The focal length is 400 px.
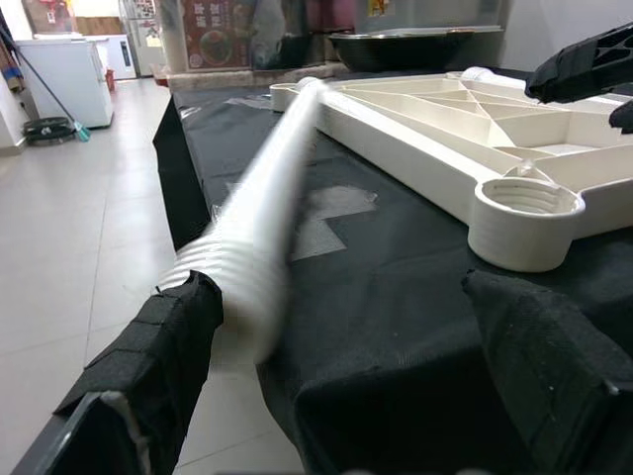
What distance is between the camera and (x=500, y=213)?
202 mm

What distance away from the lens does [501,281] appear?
9.2 centimetres

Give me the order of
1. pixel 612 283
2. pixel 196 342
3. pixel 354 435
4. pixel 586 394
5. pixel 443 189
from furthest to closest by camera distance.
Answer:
pixel 443 189 → pixel 612 283 → pixel 354 435 → pixel 196 342 → pixel 586 394

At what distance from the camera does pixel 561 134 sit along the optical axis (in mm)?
407

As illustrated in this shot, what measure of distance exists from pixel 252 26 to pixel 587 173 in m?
1.000

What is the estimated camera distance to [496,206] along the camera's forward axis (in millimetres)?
205

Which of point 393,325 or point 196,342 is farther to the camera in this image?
point 393,325

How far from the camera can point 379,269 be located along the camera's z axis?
216mm

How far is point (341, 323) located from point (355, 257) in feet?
0.187

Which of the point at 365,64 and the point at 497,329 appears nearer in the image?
the point at 497,329

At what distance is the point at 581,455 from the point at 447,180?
21.9 centimetres

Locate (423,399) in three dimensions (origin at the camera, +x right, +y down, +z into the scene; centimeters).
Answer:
(4.0, 6.2, 15.4)

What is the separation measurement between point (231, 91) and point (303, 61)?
45.4 cm

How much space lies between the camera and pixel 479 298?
9.8cm

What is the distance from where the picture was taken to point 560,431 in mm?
67

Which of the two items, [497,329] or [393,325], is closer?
[497,329]

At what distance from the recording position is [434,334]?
0.169 meters

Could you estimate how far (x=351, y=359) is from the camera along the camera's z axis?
15.8 centimetres

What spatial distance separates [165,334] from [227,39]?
113.6 cm

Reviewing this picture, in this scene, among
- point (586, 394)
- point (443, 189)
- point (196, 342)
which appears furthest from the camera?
point (443, 189)

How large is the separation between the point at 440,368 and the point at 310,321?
58 millimetres

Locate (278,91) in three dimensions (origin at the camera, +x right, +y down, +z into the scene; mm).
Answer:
(-59, -208, 579)

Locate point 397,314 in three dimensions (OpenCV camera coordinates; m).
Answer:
(0.035, 0.035, 0.182)
